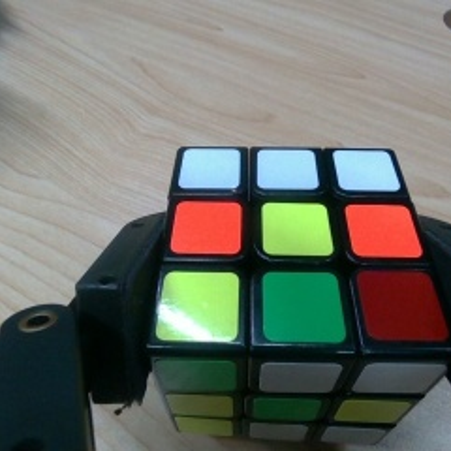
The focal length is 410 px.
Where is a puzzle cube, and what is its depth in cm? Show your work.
Pixel: (284, 245)
Endpoints: (157, 293), (439, 296)
Size in the image = sqrt((439 - 157)^2 + (296 - 293)^2) = 282 px
Actual size ≈ 5.4 cm
Depth = focal length * actual size / size in the image = 410 * 5.4 / 282 = 7.9 cm
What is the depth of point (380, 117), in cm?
20.9
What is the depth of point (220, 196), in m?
0.092
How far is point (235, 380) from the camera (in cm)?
7.6
